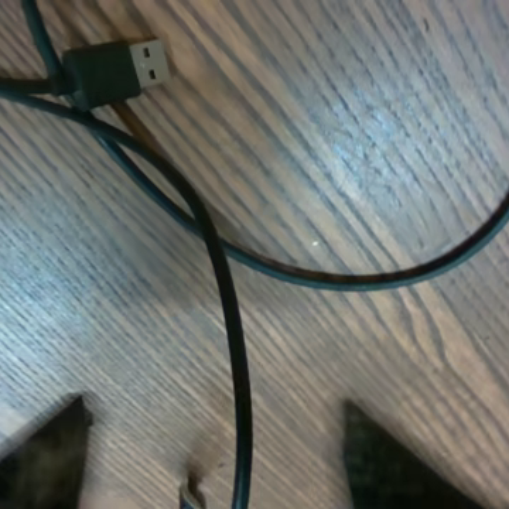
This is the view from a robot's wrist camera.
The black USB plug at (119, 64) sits 3.7 inches from the gripper's fingertips.
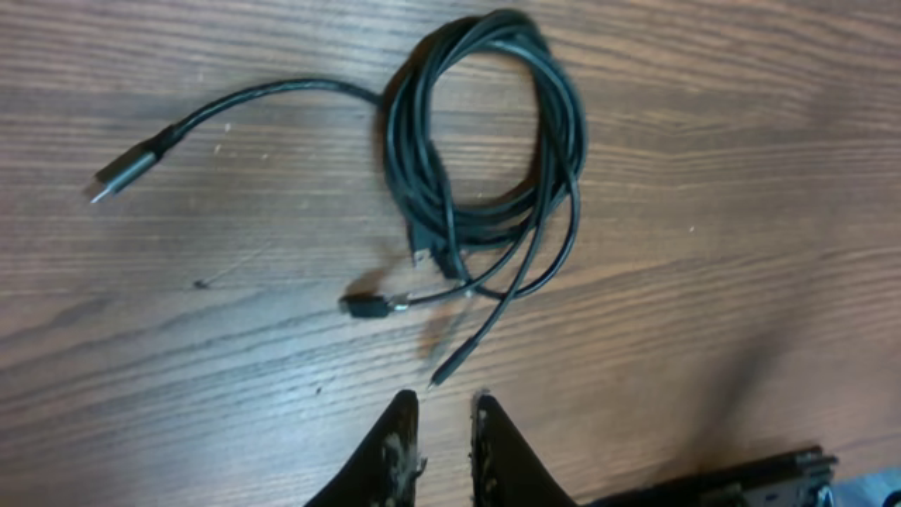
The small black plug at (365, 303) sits 5.9 inches from the gripper's fingertips.
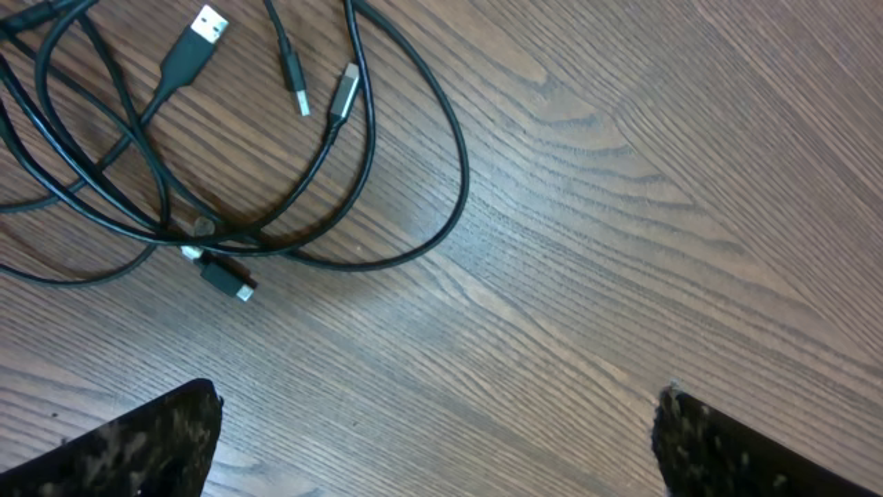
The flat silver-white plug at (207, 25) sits 8.5 inches from the gripper's fingertips.
